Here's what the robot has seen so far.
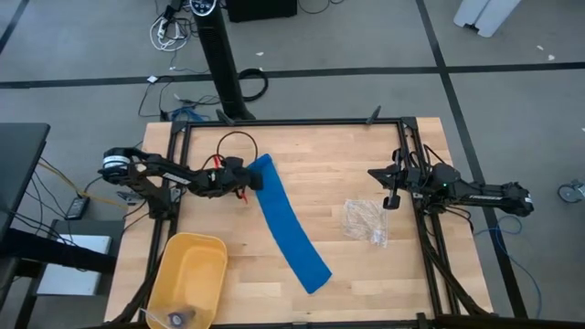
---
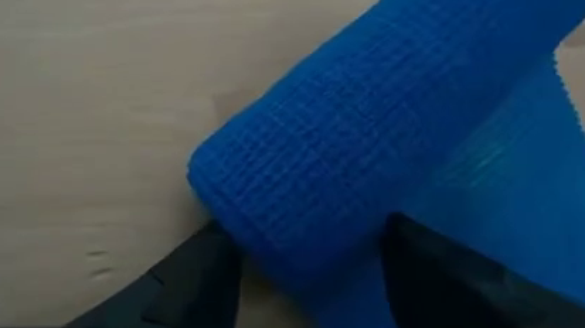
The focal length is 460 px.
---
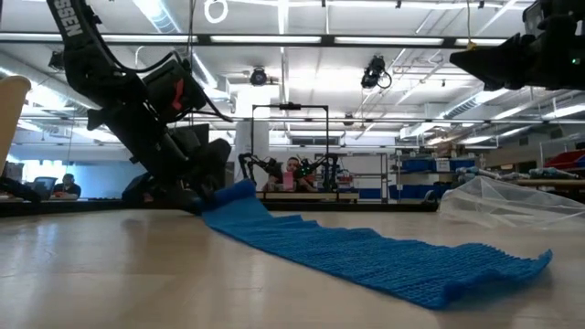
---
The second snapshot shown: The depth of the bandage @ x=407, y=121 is 0.097 m.
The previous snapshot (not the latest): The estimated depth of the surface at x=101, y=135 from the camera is 0.108 m.
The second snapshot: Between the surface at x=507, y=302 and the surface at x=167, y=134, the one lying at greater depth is the surface at x=167, y=134.
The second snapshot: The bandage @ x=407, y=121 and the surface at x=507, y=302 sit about 0.043 m from each other.
